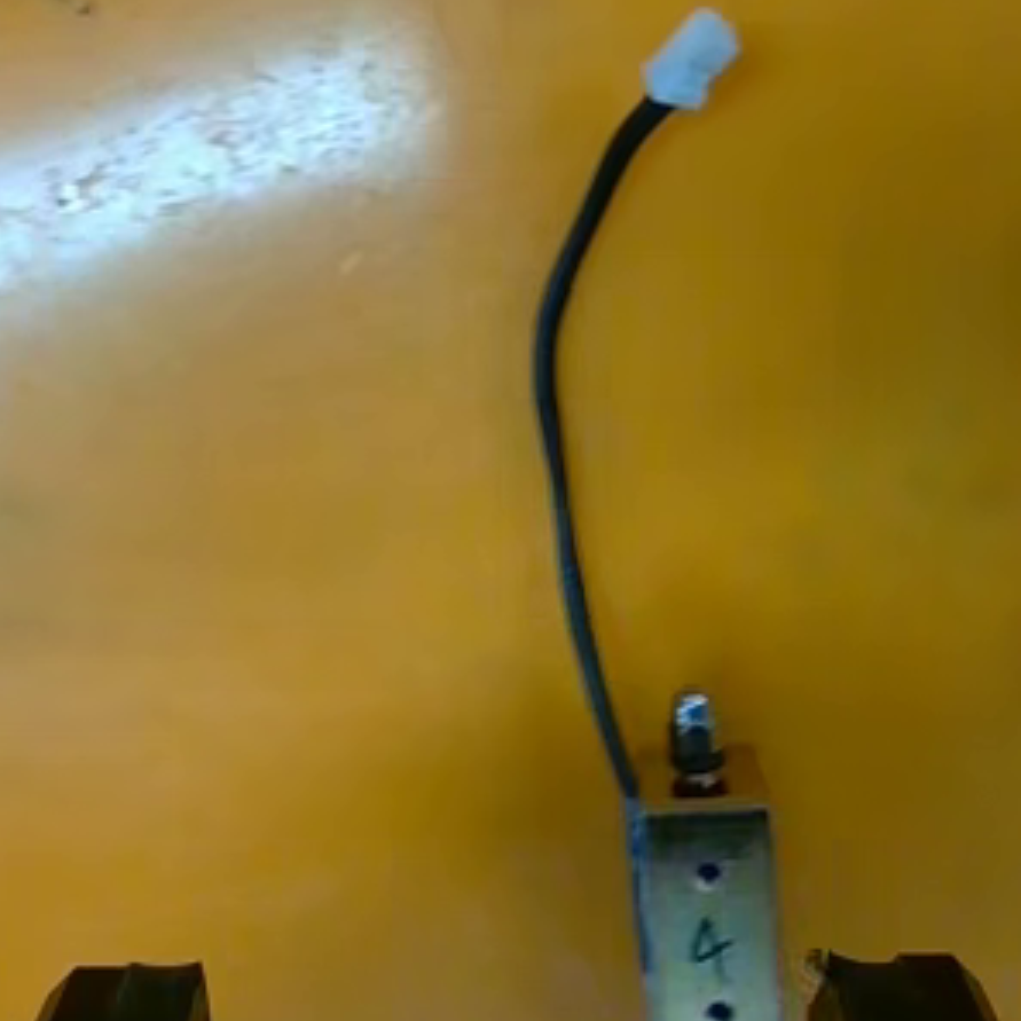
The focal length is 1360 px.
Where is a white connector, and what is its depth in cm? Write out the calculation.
Pixel: (696, 49)
Endpoints: (660, 101), (727, 23)
Size in the image = sqrt((727 - 660)**2 + (101 - 23)**2) = 103 px
Physical size ~ 1.0 cm
Depth = focal length * physical size / size in the image = 1360 * 1.0 / 103 = 13.2 cm
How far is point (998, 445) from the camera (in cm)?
14.3
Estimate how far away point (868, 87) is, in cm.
14.0
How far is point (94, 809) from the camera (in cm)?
15.1
